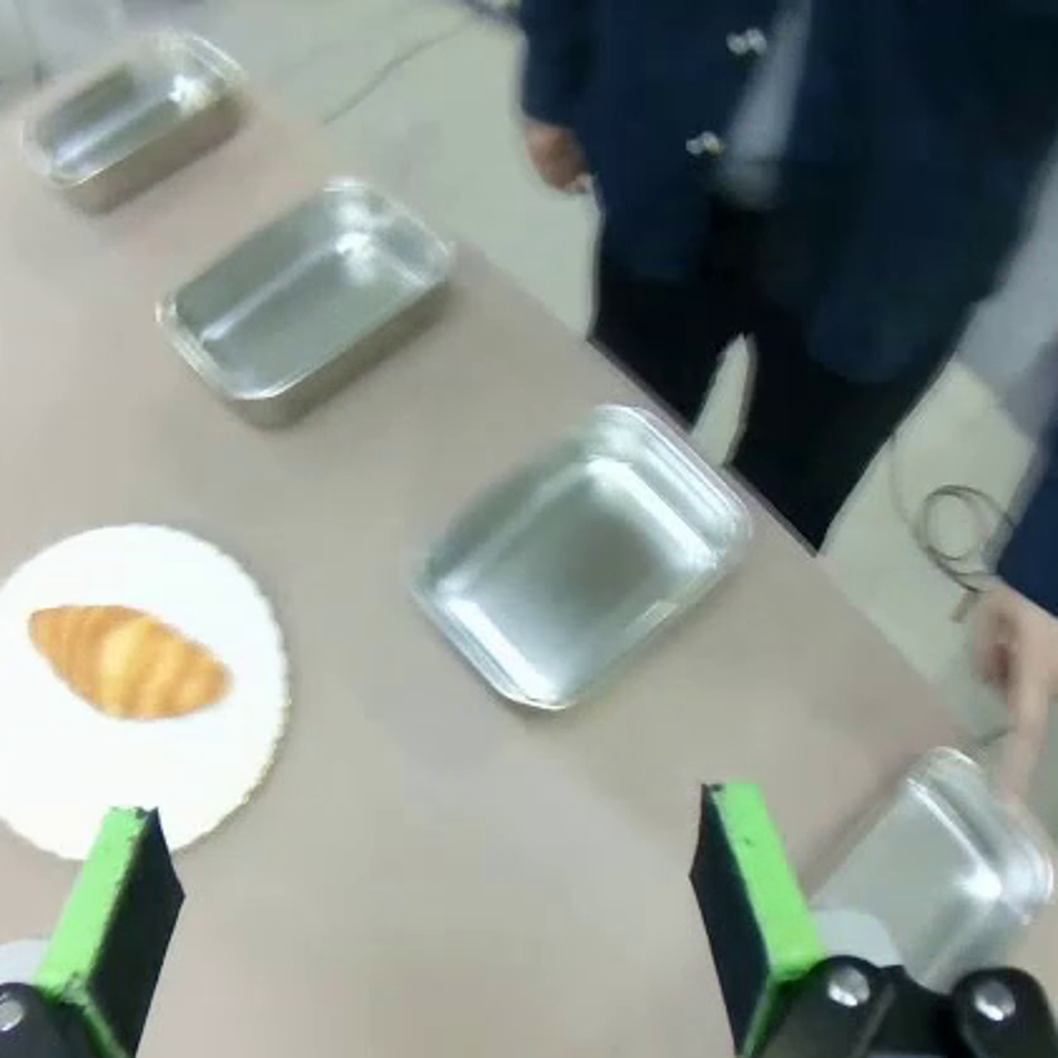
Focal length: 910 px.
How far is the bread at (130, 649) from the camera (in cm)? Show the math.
Actual span ≈ 6.6 cm
Edge pixels: (130, 609), (130, 717)
Apparent span = 717 − 609 = 108 px
Distance = focal length × actual span ÷ apparent span = 910 × 6.6 ÷ 108 = 55.6 cm
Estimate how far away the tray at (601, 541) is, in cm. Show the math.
Actual span ≈ 12.8 cm
Edge pixels: (516, 474), (647, 633)
Apparent span = √((647 − 516)² + (633 − 474)²) = 206 px
Distance = focal length × actual span ÷ apparent span = 910 × 12.8 ÷ 206 = 56.5 cm
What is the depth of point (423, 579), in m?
0.544
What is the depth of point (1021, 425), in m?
1.564
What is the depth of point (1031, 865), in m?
0.454
